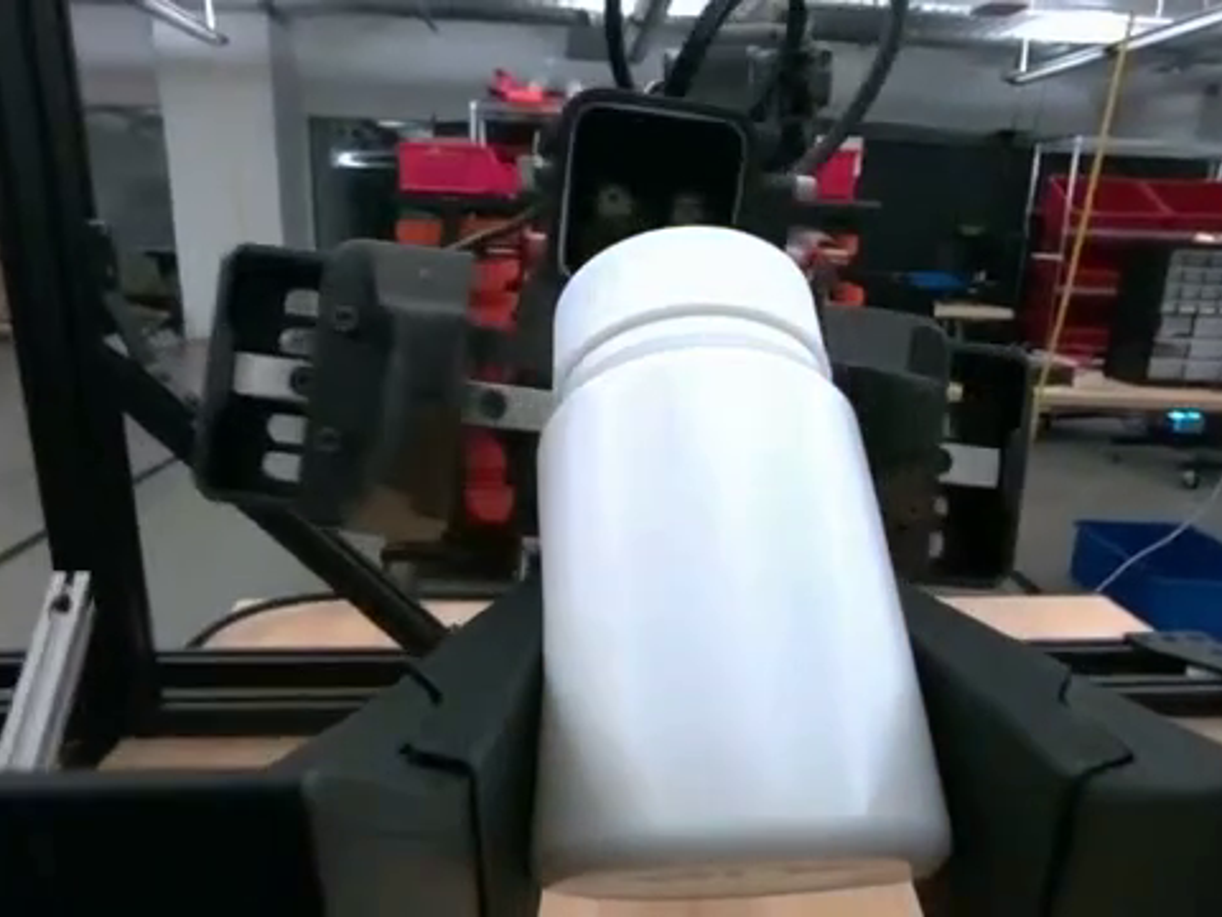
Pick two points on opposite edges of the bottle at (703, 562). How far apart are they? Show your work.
Real size ≈ 4.0 cm
Edges: (543, 562), (889, 562)
Size in pixels = 889 - 543 = 346 px
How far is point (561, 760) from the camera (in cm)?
8.1
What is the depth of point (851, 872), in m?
0.08
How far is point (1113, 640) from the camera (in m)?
0.59
